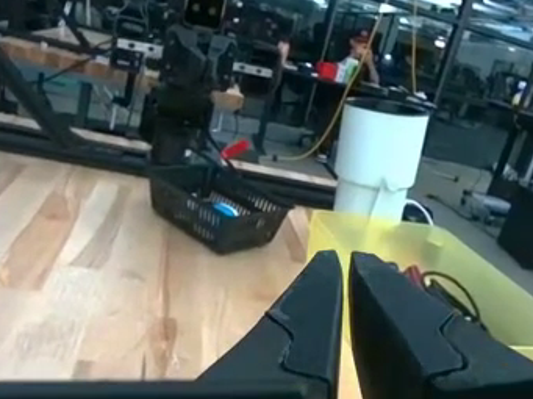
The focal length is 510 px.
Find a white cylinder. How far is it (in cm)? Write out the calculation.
Pixel: (382, 132)
Opposite edges: (369, 215), (388, 99)
Apparent size = √((388 - 369)² + (215 - 99)²) = 118 px
Physical size ≈ 15.0 cm
Distance = focal length · physical size / apparent size = 510 · 15.0 / 118 = 64.8 cm
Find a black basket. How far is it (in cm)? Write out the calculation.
Pixel: (177, 199)
Opposite edges: (153, 169), (271, 240)
Apparent size = √((271 - 153)² + (240 - 169)²) = 138 px
Physical size ≈ 16.9 cm
Distance = focal length · physical size / apparent size = 510 · 16.9 / 138 = 62.5 cm
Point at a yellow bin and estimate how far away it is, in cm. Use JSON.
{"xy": [529, 327], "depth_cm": 48.2}
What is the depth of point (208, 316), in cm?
44.2
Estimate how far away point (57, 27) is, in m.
1.934
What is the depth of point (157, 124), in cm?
72.8
